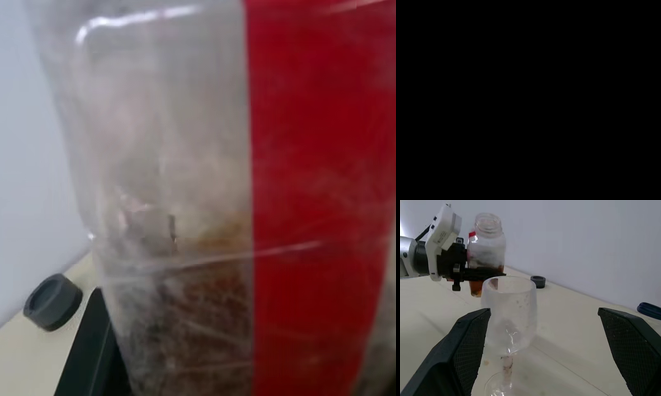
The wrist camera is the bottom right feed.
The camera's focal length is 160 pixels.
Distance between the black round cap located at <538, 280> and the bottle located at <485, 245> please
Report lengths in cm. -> 44.2 cm.
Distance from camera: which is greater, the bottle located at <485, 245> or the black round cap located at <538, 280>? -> The black round cap.
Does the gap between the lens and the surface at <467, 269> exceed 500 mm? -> No.
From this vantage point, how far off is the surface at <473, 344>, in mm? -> 74 mm.
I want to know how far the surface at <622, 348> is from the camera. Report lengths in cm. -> 7.8 cm.
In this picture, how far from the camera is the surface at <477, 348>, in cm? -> 7.9 cm.
